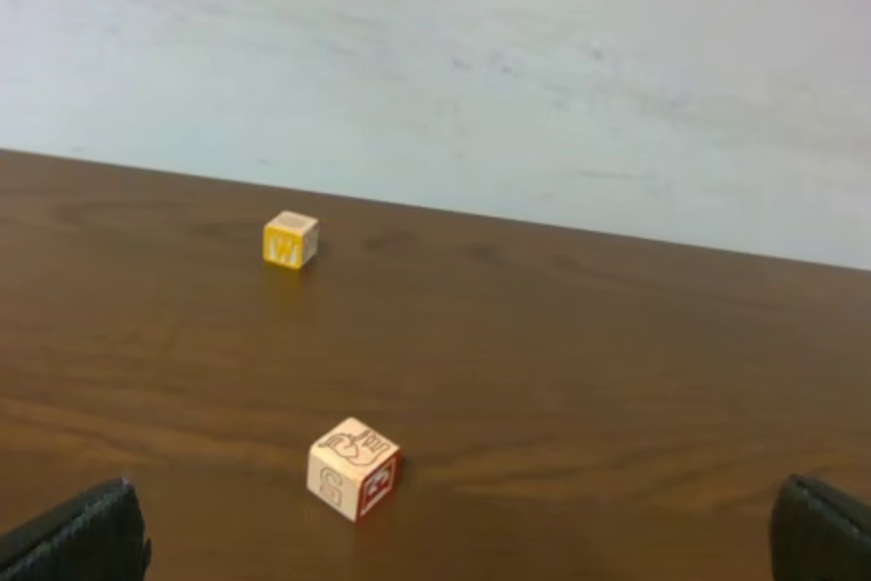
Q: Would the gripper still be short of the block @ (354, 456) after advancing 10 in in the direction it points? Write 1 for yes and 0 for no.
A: 0
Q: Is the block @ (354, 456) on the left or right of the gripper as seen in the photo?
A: left
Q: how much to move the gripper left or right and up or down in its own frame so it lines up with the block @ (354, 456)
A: left: 1.7 in and down: 4.6 in
